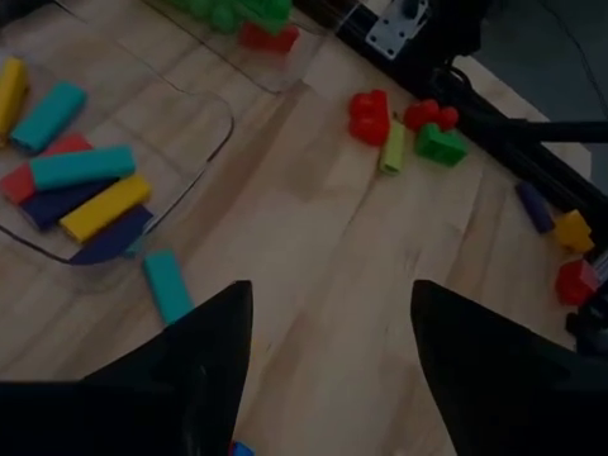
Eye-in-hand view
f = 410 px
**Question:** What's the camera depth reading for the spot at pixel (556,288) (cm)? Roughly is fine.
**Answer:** 54

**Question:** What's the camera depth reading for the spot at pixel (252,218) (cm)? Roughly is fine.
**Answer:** 41

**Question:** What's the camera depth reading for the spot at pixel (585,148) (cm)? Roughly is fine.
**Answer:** 72

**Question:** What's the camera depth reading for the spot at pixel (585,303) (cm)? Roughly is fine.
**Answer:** 54

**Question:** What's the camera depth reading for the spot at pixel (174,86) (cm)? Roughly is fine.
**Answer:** 43

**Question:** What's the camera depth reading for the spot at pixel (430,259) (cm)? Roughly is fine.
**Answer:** 48

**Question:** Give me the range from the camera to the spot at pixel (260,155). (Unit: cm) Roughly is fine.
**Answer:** 44

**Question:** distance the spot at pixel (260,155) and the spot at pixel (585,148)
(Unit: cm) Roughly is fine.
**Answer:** 61

